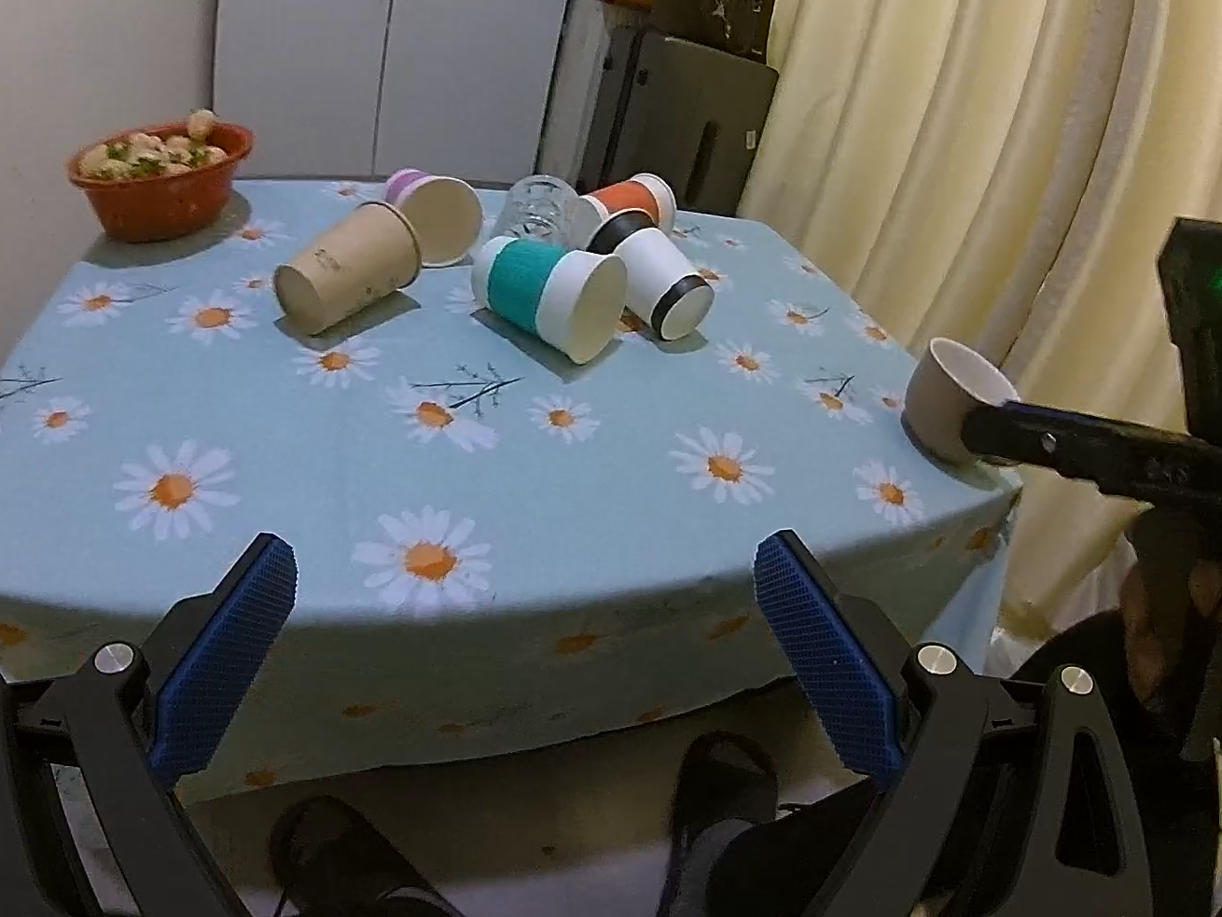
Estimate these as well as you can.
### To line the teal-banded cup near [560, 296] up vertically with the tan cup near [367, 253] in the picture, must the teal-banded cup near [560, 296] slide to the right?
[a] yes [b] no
b

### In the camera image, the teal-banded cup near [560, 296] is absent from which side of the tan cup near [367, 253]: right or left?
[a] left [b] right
a

